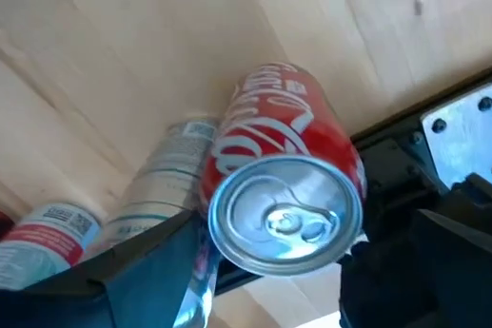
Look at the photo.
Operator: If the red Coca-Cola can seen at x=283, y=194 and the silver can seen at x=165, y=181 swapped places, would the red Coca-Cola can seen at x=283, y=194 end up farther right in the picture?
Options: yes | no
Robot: no
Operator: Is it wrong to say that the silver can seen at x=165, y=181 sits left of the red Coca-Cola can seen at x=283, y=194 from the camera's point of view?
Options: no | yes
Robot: no
